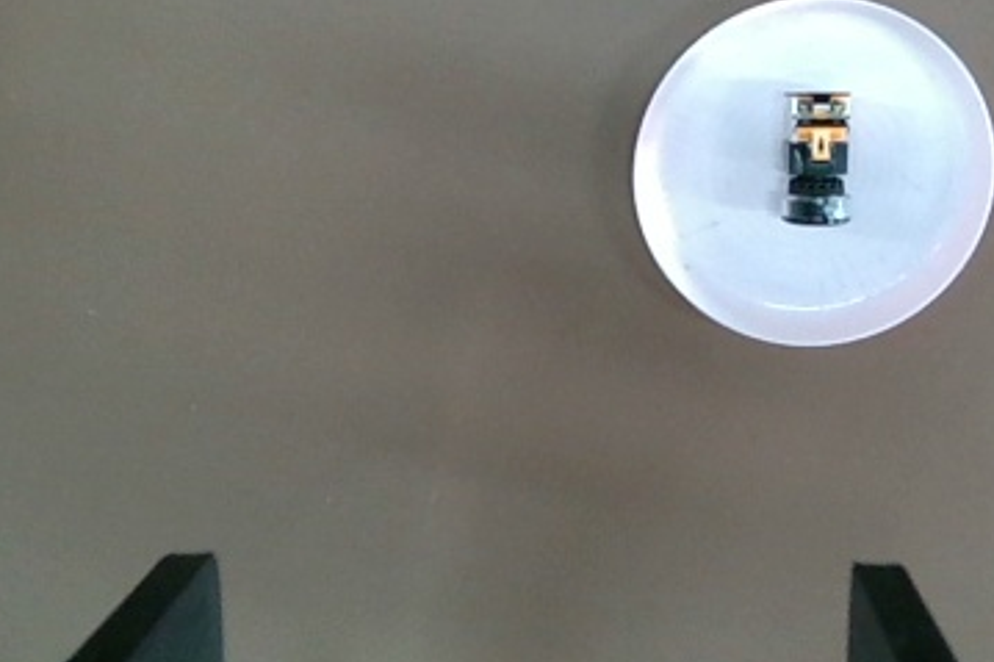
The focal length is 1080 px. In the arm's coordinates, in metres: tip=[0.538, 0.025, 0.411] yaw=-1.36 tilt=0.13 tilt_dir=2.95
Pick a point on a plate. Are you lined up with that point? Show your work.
Plate: at (784, 283)
Spot straight below the gripper: (626, 130)
Error right in the image ≈ 0.085 m
Error up in the image ≈ -0.084 m
Image right, in the arm's axes = (cos(yaw), sin(yaw)) = (cos(-1.36), sin(-1.36)) = (0.209, -0.978)
Image up, in the arm's axes = (-sin(yaw), cos(yaw)) = (0.978, 0.209)
Move = error right × image right + error up × image up = 0.085 × (0.209, -0.978) + (-0.084) × (0.978, 0.209) = (-0.064, -0.101) m
Target = tip + move = (0.538, 0.025) + (-0.064, -0.101) = (0.474, -0.076) m
Distance to move = √((-0.064)² + (-0.101)²) = 0.120 m
Lined up (within 0.02 m)? 0.120 ≥ 0.02, so no
